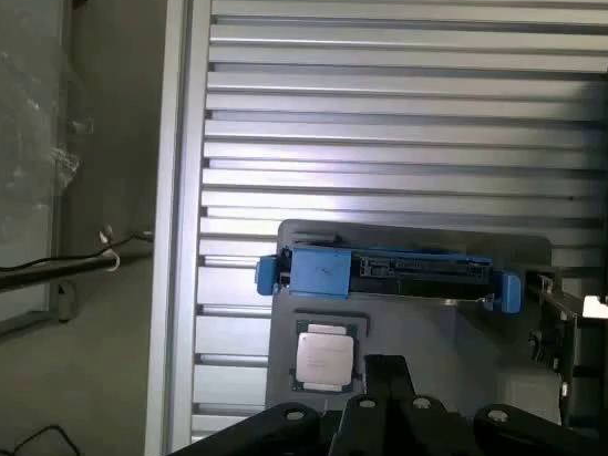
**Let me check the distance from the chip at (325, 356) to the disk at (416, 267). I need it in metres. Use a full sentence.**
In the real scene, the chip at (325, 356) and the disk at (416, 267) are separated by 0.16 m, point to point.

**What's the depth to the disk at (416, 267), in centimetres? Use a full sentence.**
The disk at (416, 267) has a depth from the camera of 19 cm.

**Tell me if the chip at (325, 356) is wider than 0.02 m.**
yes

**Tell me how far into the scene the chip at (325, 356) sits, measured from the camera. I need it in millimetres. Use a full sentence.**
The z-distance from the camera to the chip at (325, 356) is 322 mm.

